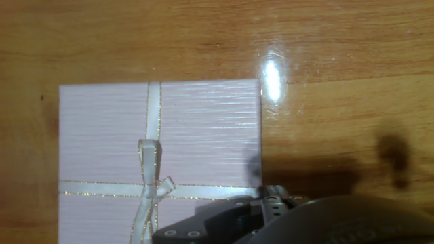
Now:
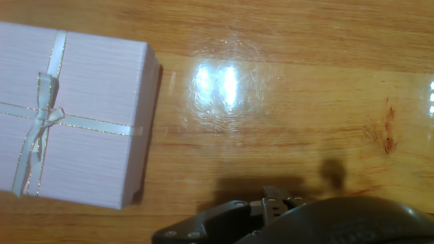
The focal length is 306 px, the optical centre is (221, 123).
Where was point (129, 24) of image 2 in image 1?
[212, 57]
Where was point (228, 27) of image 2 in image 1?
[333, 37]
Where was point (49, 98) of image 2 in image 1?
[154, 169]
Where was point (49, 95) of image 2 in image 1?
[154, 166]
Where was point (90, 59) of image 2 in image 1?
[193, 112]
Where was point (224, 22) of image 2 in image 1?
[327, 32]
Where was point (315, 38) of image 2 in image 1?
out of view
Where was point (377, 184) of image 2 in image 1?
out of view
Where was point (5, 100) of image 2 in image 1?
[101, 178]
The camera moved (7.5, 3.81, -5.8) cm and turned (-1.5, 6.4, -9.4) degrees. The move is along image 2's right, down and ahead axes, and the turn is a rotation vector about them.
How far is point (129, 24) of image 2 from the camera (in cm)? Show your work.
Same point in image 1: (212, 57)
Lens distortion: small
Without the rotation = (212, 57) rotated by (1.5, -6.4, 9.4) degrees = (189, 45)
Parallax in x = 189 − 129 = 60 px
Pixels from centre = 189 − 221 = -32 px
Depth = (focal length × move right − pixels from centre × move ahead) ÷ parallax = (306 × 7.5 − (-32) × (-5.8)) ÷ 60 = (2295 − 185.6) ÷ 60 = 2109.4 ÷ 60 = 35.2 cm
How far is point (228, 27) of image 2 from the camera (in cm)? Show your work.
Same point in image 1: (333, 37)
Lens distortion: small
Without the rotation = (333, 37) rotated by (1.5, -6.4, 9.4) degrees = (309, 48)
Parallax in x = 309 − 228 = 81 px
Pixels from centre = 309 − 221 = 88 px
Depth = (focal length × move right − pixels from centre × move ahead) ÷ parallax = (306 × 7.5 − 88 × (-5.8)) ÷ 81 = (2295 − (-510.4)) ÷ 81 = 2805.4 ÷ 81 = 34.6 cm
